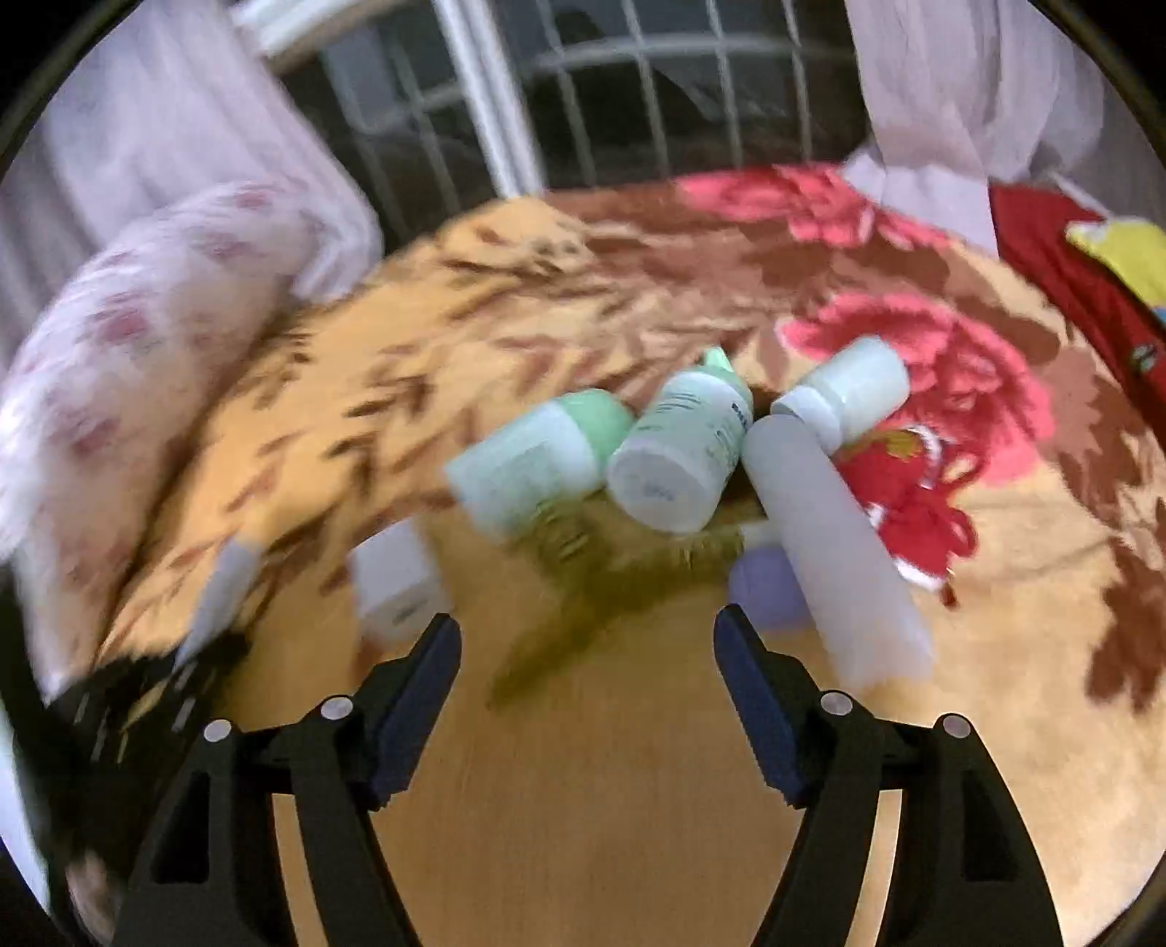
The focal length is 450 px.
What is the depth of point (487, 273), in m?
0.391
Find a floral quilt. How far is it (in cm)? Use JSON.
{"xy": [609, 807], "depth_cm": 11.1}
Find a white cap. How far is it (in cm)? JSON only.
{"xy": [864, 382], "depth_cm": 17.4}
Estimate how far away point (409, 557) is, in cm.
18.6
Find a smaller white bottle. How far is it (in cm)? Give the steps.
Pixel: (670, 471)
Endpoints: (645, 411), (732, 472)
Size in pixels = √((732 − 645)² + (472 − 411)²) = 106 px
Actual size ≈ 4.3 cm
Distance = focal length × actual size ÷ size in pixels = 450 × 4.3 ÷ 106 = 18.3 cm
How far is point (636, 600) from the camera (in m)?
0.168
